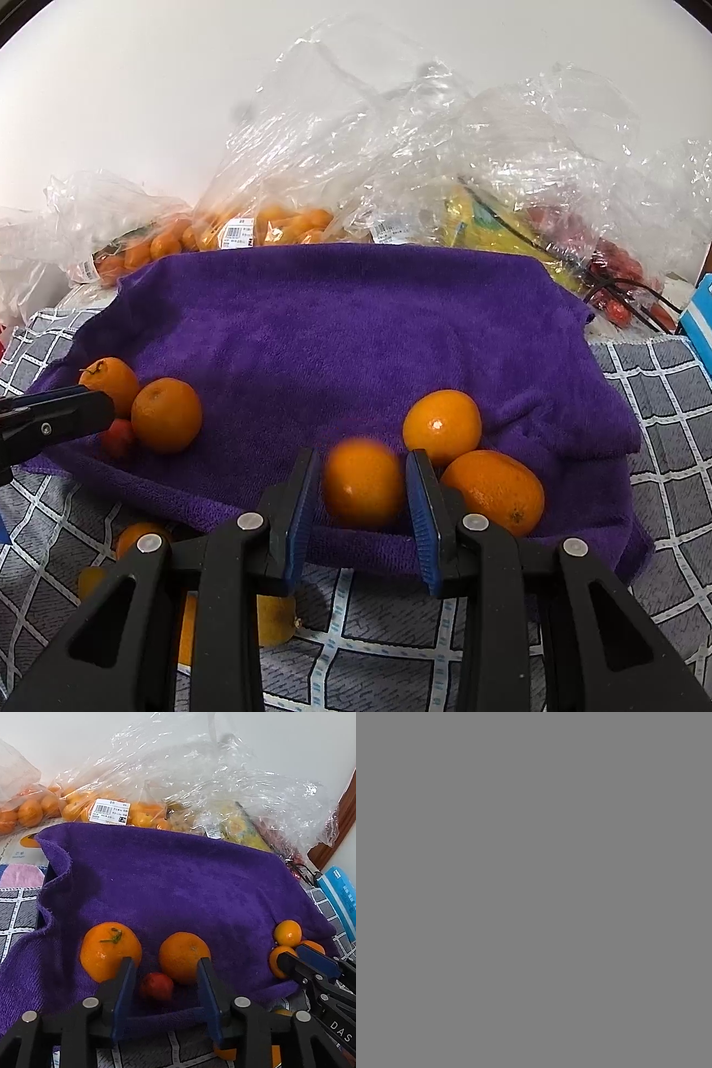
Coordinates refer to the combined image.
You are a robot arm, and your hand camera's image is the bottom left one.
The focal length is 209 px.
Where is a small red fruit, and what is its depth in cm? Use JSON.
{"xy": [156, 986], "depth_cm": 13.4}
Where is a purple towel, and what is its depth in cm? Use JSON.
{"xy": [169, 892], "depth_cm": 22.3}
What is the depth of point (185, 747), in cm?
25.1
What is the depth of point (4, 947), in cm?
12.9
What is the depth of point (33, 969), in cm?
10.1
